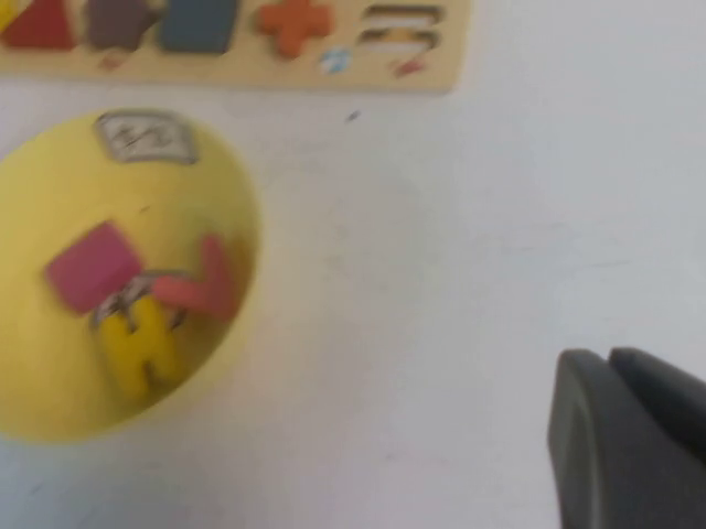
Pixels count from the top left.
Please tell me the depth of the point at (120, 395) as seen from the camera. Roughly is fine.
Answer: Around 26 cm.
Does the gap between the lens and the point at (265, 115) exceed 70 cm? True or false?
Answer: false
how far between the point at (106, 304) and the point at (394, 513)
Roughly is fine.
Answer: It's about 14 cm.
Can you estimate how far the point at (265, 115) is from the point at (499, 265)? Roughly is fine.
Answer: ~13 cm
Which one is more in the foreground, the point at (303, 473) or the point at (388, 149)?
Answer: It's the point at (303, 473).
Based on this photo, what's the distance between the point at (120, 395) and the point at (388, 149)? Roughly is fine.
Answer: roughly 15 cm
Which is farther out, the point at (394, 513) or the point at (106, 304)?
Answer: I think the point at (106, 304).
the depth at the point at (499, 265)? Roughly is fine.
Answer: The depth is 26 cm.
